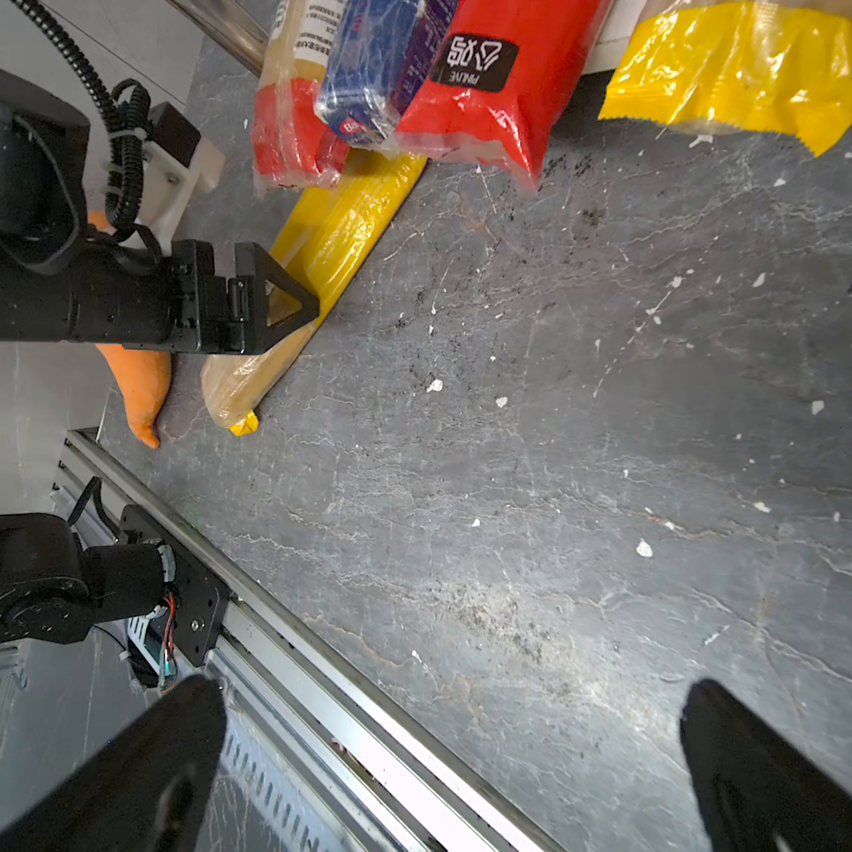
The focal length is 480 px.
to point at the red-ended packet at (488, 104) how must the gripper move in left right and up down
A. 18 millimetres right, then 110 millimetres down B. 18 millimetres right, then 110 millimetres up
B
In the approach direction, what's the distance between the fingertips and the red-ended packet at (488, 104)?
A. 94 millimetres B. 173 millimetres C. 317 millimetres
B
